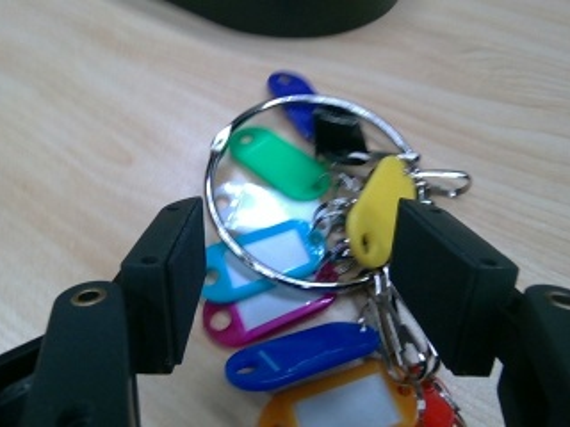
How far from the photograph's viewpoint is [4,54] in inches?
7.37

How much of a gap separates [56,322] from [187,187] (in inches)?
3.91

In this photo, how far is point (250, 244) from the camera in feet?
0.450

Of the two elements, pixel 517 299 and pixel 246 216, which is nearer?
pixel 517 299

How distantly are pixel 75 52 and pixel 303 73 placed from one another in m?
0.116

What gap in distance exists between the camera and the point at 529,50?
213 mm

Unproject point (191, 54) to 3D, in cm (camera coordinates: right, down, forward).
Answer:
(-4.8, -8.1, 19.5)

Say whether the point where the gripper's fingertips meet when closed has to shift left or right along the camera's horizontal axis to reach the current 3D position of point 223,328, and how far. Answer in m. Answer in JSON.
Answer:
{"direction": "left", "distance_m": 0.023}

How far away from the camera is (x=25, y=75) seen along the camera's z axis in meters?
0.180

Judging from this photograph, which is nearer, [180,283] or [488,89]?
[180,283]

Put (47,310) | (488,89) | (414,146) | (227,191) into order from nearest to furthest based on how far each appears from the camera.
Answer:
1. (47,310)
2. (227,191)
3. (414,146)
4. (488,89)

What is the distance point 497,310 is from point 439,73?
159mm

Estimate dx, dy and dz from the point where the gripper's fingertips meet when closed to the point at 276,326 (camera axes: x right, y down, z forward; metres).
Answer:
(-0.006, 0.030, 0.012)

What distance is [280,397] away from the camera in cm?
11.6

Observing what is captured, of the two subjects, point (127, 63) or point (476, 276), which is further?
point (127, 63)

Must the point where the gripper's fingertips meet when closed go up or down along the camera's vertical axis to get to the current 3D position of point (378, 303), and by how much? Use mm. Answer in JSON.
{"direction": "down", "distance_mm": 22}

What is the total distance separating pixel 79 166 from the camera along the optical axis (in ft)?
0.511

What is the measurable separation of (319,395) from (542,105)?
0.567ft

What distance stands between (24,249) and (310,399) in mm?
113

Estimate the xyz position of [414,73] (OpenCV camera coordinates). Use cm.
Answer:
(6.5, -7.0, 19.7)

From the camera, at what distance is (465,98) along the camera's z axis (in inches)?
7.50

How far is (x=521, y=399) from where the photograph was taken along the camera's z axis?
6.4 cm

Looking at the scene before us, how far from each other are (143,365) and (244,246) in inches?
2.66

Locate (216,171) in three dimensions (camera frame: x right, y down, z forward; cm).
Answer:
(-2.8, -1.7, 15.8)

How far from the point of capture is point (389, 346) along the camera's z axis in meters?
0.117

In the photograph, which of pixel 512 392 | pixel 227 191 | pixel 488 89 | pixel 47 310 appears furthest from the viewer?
pixel 488 89

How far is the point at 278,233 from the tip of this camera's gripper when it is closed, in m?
0.027
